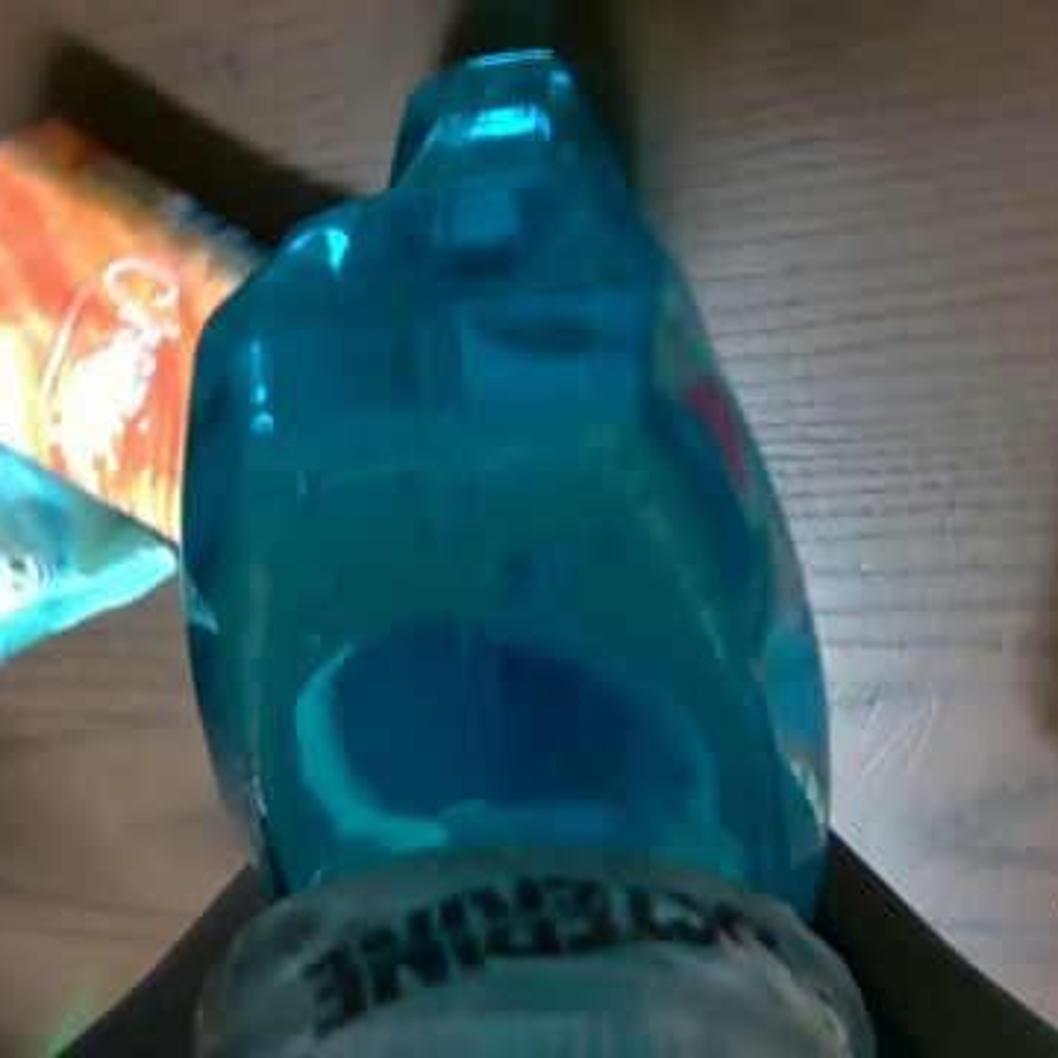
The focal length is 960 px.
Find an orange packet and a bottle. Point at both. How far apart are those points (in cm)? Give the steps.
Orange packet: at (98, 274), depth ~ 15.2 cm
Bottle: at (509, 686), depth ~ 6.7 cm
Gap across the image ~ 8.4 cm
Depth gap = 15.2 - 6.7 = 8.5 cm
Straight-line distance = sqrt(gap across the image**2 + depth gap**2) = sqrt(8.4**2 + 8.5**2) = 12.0 cm
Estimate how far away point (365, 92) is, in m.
0.159
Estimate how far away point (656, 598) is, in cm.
7.3
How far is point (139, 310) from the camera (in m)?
0.153
